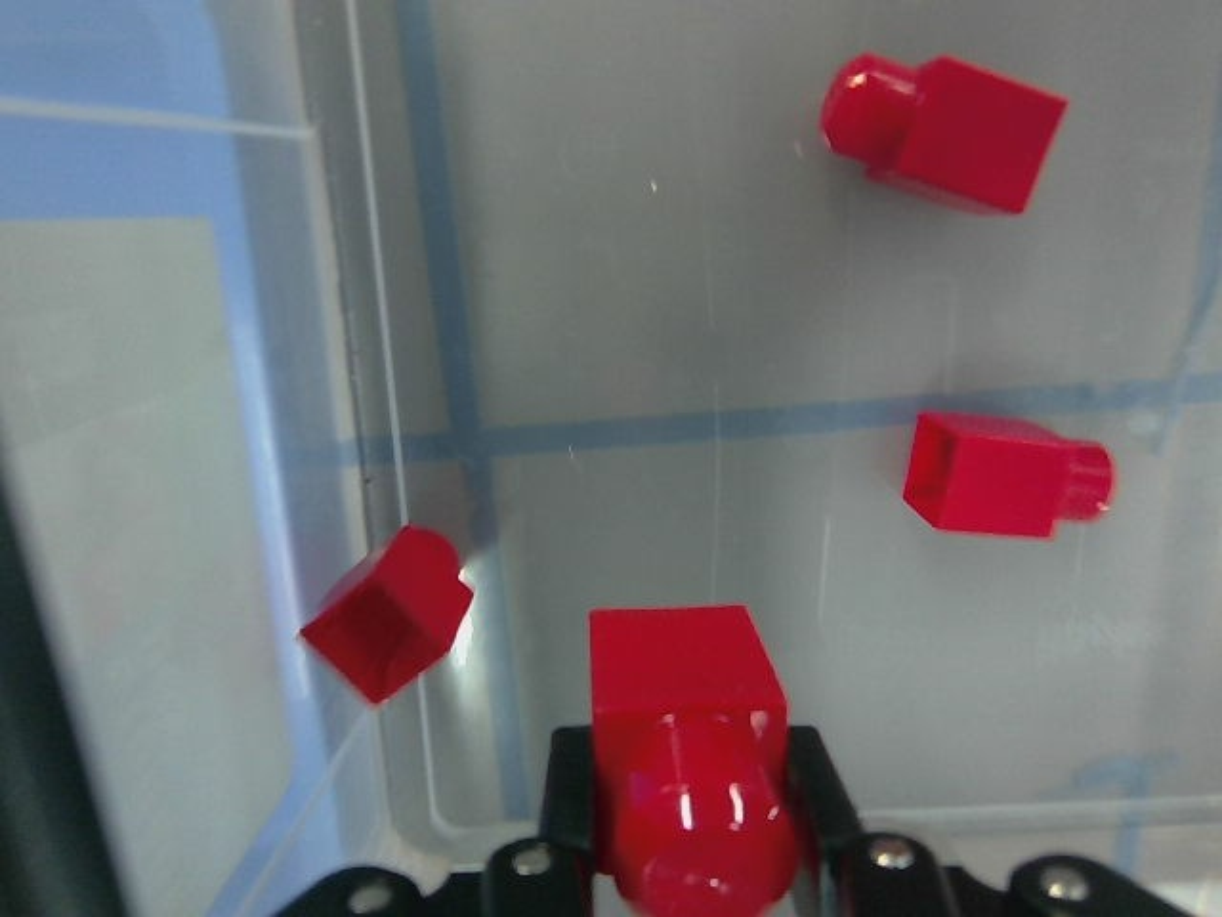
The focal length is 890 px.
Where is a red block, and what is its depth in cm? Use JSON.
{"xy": [388, 621], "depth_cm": 25.2}
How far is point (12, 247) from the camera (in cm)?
15.8
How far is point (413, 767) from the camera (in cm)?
32.3
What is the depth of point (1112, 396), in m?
0.290
